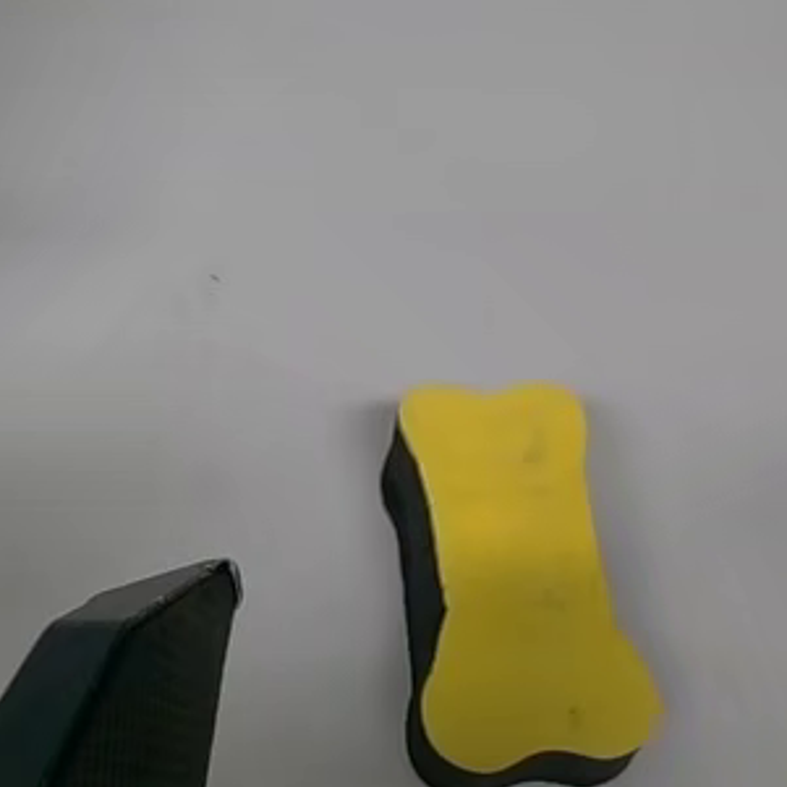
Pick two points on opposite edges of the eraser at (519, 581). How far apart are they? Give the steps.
Real size ≈ 7.2 cm
Opposite edges: (502, 391), (538, 781)
Size in pixels = √((538 - 502)² + (781 - 391)²) = 392 px
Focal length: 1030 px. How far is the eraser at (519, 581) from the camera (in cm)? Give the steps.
Depth = focal length × real size / size in pixels = 1030 × 7.2 / 392 = 18.9 cm
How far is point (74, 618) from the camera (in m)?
0.080
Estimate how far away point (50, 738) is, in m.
0.066
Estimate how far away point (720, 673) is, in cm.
19.1
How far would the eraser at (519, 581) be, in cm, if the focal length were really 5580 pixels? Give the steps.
Depth = focal length × real size / size in pixels = 5580 × 7.2 / 392 = 102.5 cm
